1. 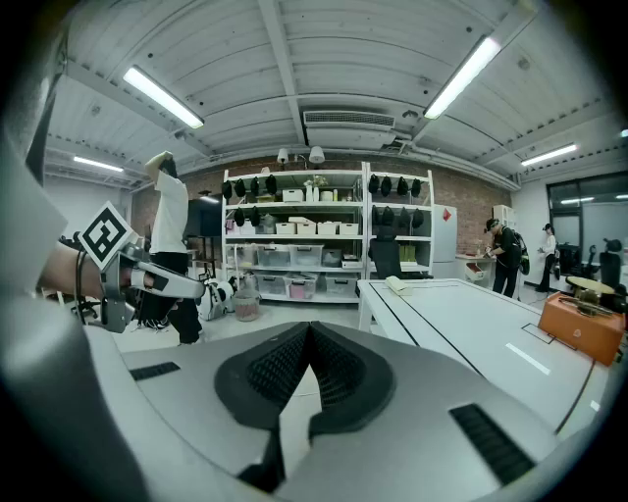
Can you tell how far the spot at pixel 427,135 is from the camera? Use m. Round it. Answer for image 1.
Approximately 1.9 metres.
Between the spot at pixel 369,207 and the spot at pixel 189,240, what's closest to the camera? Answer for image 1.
The spot at pixel 369,207.
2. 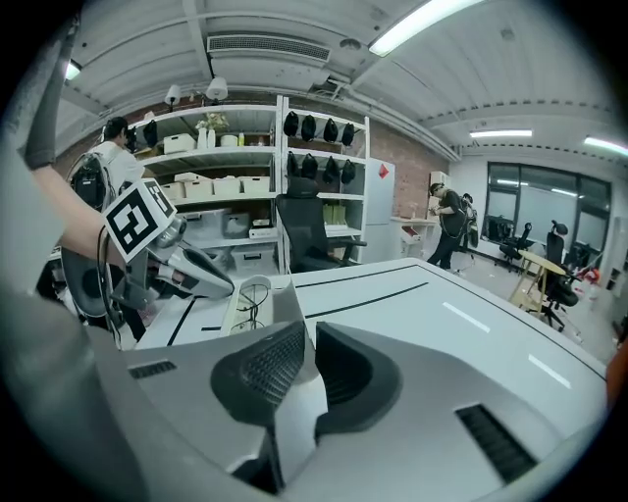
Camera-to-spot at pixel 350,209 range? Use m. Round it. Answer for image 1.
Approximately 2.1 metres.
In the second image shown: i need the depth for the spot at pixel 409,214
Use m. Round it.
Approximately 2.8 metres.
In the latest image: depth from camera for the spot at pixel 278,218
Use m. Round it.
Approximately 1.4 metres.
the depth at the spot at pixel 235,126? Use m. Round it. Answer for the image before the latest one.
Approximately 1.9 metres.
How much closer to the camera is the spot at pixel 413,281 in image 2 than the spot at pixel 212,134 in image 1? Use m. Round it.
1.7 metres.
